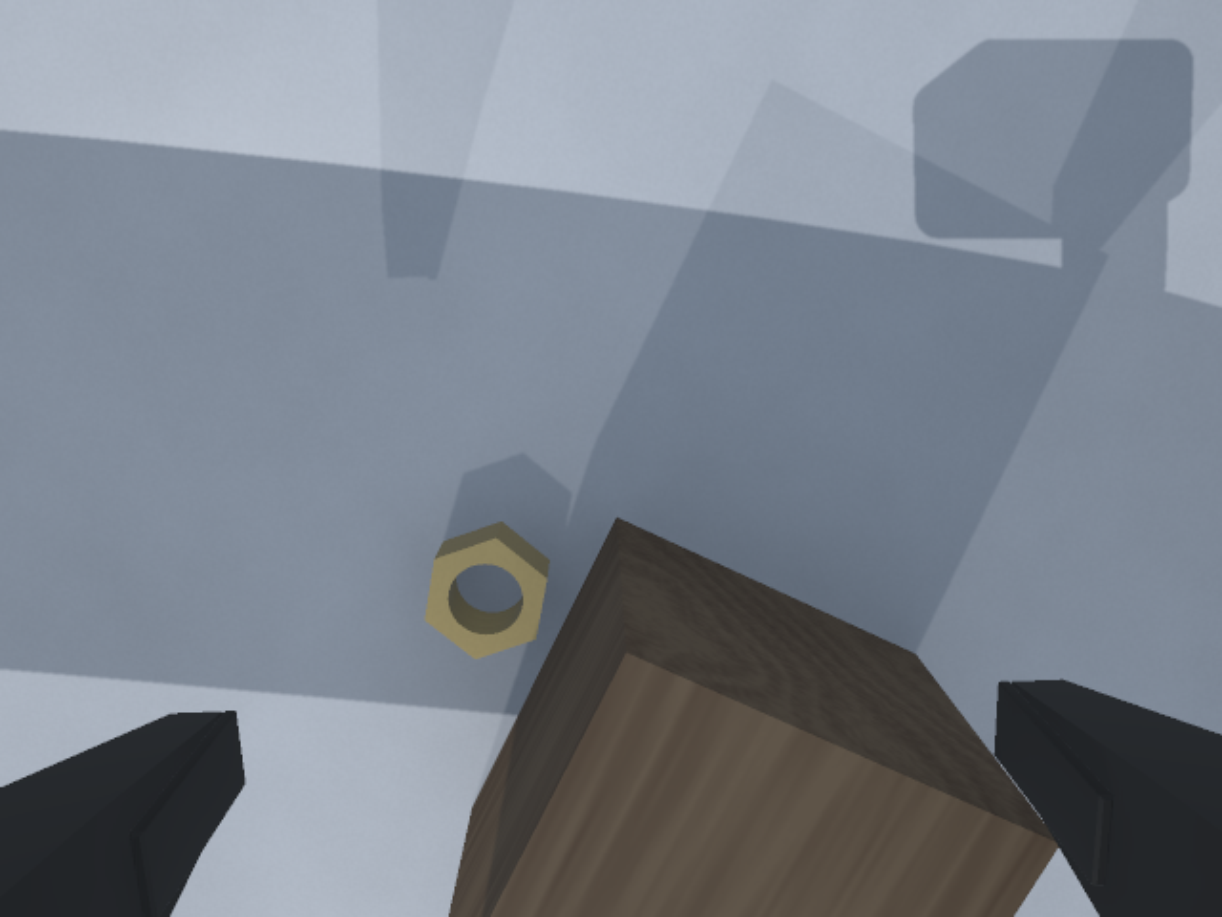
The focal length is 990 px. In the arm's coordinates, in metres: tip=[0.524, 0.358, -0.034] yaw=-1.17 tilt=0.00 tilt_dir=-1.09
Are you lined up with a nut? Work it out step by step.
Nut: pixel (470, 619)
Where the gripper would land: (612, 593)
Offset right in the image ~ -0.025 m
Offset up in the image ~ -0.002 m
Image right, in the arm's axes = (cos(yaw), sin(yaw)) = (cos(-1.17), sin(-1.17)) = (0.390, -0.921)
Image up, in the arm's axes = (-sin(yaw), cos(yaw)) = (0.921, 0.390)
Move = offset right * image right + offset up * image up = -0.025 * (0.390, -0.921) + (-0.002) * (0.921, 0.390) = (-0.012, 0.022) m
Goal = tip + move = (0.524, 0.358) + (-0.012, 0.022) = (0.512, 0.380) m
Length of the move = sqrt((-0.012)**2 + 0.022**2) = 0.025 m
Lined up (within 0.02 m)? 0.025 >= 0.02, so no
